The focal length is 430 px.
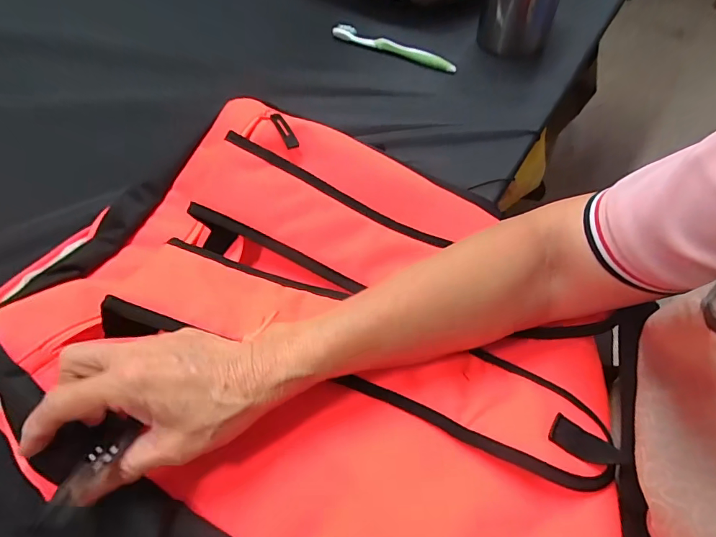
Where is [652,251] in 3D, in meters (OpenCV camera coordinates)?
(0.176, -0.010, 0.251)

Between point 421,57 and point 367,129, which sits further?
point 421,57

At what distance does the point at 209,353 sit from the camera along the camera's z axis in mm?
267

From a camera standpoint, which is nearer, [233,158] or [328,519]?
[328,519]

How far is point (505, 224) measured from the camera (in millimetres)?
316

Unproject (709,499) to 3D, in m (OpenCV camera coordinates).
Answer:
(0.162, 0.106, 0.187)

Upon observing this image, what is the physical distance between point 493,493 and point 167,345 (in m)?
0.240

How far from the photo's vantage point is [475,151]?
507 millimetres

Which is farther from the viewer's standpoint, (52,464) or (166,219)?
(166,219)

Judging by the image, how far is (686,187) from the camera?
9.29 inches

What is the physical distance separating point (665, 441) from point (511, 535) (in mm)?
116

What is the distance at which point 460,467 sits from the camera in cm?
29.7

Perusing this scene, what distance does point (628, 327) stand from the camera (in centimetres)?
31.9

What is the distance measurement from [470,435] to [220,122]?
0.369 m

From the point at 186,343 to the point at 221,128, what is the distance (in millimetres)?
249

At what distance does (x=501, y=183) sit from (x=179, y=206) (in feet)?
1.093

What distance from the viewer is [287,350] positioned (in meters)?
0.269

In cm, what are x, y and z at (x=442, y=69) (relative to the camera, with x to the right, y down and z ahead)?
(11.9, -27.7, 60.7)

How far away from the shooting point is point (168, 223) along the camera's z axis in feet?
1.344

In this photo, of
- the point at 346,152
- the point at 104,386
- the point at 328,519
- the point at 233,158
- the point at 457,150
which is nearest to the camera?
the point at 104,386

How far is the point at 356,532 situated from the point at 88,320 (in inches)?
9.60

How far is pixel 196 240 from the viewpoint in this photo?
41.0cm

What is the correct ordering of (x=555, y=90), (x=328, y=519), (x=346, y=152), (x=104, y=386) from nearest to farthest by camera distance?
(x=104, y=386) < (x=328, y=519) < (x=346, y=152) < (x=555, y=90)
